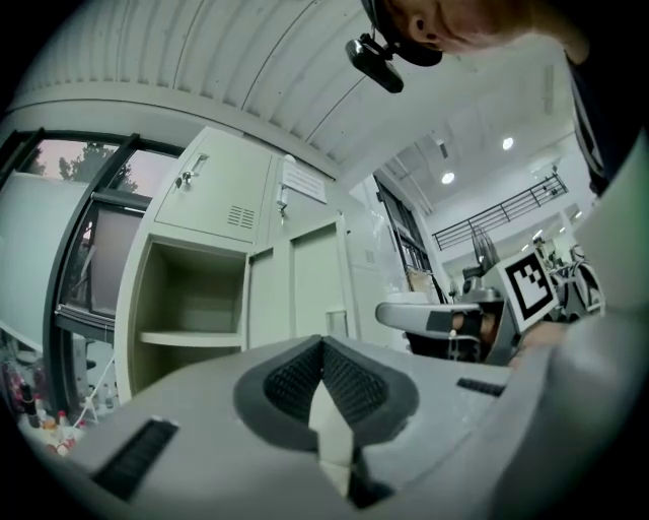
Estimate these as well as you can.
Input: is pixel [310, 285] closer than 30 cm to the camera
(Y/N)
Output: Y.
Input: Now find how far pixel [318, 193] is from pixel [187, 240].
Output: 52.0 cm.
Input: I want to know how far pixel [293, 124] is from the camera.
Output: 119.1 cm.
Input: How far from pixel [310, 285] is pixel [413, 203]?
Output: 592.8 cm.
